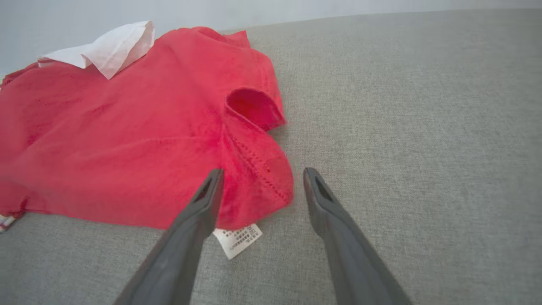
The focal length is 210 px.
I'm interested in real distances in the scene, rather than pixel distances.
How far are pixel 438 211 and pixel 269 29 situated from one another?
29.2cm

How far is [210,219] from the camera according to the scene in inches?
3.28

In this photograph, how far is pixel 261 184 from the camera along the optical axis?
0.317ft

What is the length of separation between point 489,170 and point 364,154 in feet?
0.24

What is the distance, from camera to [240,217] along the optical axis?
10.5 centimetres

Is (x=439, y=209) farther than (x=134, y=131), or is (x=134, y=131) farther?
(x=134, y=131)

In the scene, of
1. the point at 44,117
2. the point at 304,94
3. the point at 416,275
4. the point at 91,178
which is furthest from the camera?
the point at 44,117

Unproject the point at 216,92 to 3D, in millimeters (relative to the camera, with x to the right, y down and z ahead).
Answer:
(-41, -44, 155)

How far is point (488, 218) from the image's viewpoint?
11.0 cm

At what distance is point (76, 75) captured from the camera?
9.90 inches

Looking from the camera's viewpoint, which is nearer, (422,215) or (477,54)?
(422,215)

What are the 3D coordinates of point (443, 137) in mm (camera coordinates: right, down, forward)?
(119, -10, 141)

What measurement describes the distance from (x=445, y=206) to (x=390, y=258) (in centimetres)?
4.6

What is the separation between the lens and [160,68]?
0.830 feet

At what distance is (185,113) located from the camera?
0.19 meters

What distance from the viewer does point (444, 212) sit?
116mm

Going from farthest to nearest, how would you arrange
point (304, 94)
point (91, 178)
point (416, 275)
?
point (304, 94) → point (91, 178) → point (416, 275)

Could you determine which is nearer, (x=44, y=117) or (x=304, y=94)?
(x=304, y=94)

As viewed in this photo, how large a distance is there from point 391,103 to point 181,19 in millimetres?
533

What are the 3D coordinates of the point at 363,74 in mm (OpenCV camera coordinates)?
(86, -71, 191)

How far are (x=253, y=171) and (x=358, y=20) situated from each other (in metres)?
0.28

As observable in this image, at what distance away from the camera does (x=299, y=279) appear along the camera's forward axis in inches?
4.35

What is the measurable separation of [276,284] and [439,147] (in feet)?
0.44
